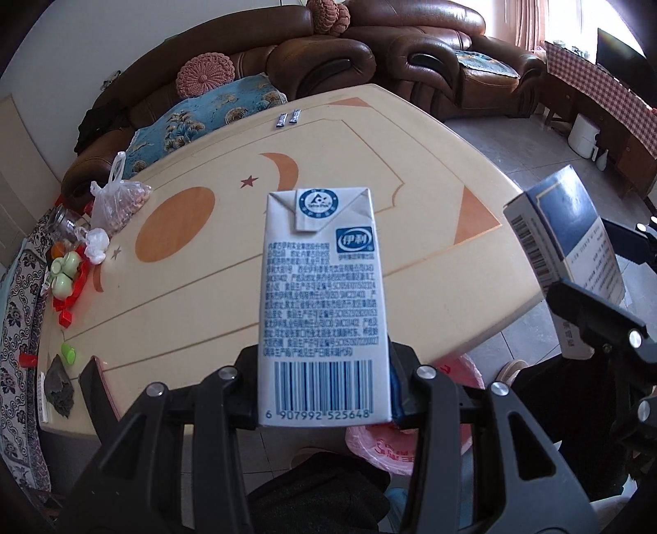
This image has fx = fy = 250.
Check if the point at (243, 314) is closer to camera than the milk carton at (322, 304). no
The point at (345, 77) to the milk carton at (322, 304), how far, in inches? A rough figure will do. 49 inches
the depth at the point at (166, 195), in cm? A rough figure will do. 51 centimetres
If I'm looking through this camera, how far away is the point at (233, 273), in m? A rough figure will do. 0.34 metres
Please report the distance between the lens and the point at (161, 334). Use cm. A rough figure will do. 31 centimetres
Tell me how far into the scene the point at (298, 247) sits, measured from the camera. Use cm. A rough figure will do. 8 centimetres
